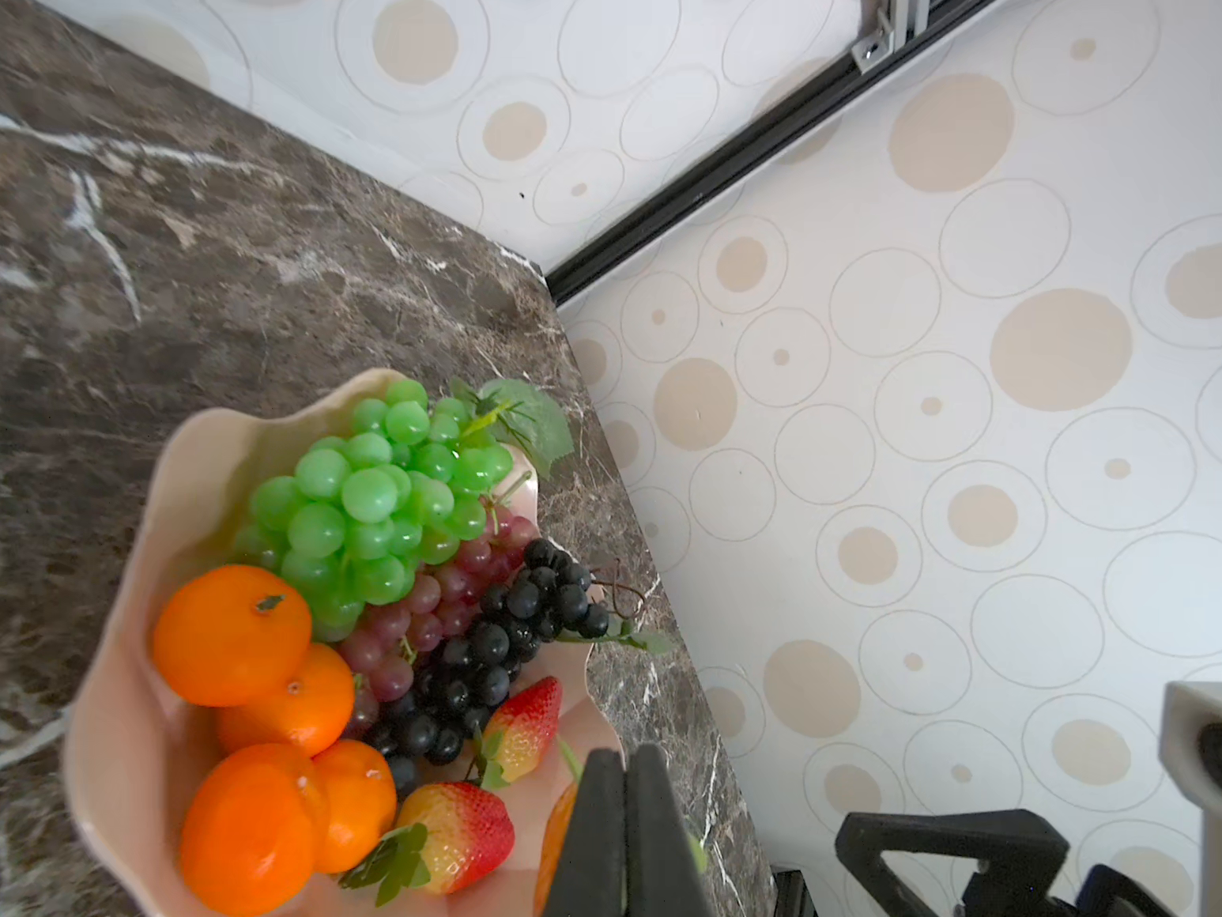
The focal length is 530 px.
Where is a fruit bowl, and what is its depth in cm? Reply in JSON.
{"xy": [139, 749], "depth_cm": 14.8}
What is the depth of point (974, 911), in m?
0.200
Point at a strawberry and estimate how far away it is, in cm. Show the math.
Position in the image: (450, 841)
Edge pixels: (397, 822), (471, 885)
Span in pixels = √((471 - 397)² + (885 - 822)²) = 97 px
Actual span ≈ 4.0 cm
Distance from the camera = focal length × actual span / span in pixels = 530 × 4.0 / 97 = 21.9 cm
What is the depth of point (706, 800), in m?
0.499
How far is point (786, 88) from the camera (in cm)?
55.3
